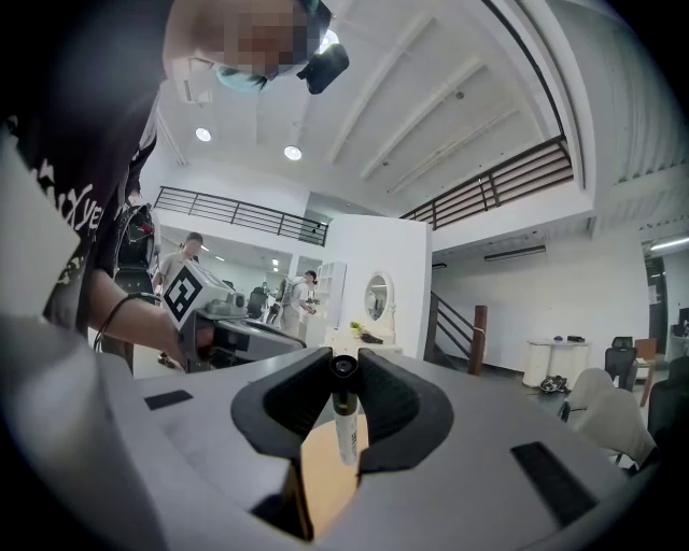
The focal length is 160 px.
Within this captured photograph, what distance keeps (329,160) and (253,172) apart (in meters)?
2.894

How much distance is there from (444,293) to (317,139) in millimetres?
6372

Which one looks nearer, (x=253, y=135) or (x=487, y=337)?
(x=487, y=337)

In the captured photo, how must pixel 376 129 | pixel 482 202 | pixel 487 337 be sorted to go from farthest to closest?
pixel 376 129 → pixel 487 337 → pixel 482 202

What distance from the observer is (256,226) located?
4728 mm

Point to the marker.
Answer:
(345, 415)

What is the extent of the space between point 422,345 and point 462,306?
2938 mm

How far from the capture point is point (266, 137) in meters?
4.398

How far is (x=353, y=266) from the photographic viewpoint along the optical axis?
2.926m

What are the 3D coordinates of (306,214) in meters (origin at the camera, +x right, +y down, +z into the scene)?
(-1.497, -2.348, 6.151)

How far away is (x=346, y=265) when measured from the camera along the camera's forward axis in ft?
10.759

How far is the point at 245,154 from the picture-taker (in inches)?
184.25

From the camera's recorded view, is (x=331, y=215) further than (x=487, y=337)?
Yes

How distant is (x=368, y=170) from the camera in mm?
5671

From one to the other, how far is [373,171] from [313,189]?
247.9cm

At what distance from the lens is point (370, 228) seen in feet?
8.679

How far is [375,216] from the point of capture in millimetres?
2583

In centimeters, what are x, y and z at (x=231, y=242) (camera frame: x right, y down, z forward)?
(-353.7, -98.3, 449.9)
